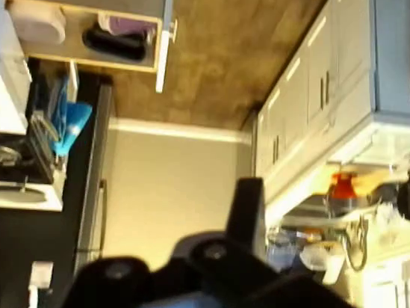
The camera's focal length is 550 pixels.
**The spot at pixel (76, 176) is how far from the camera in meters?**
3.42 meters

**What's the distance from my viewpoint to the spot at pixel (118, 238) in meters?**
3.74 meters

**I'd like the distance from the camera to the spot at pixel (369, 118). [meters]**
1.75 meters

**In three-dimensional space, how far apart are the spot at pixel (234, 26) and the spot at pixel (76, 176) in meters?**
1.35 meters

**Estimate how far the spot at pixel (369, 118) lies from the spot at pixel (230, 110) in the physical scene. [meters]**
1.97 meters

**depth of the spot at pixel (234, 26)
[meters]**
2.74 meters

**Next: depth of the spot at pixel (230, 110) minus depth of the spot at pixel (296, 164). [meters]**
1.15 meters

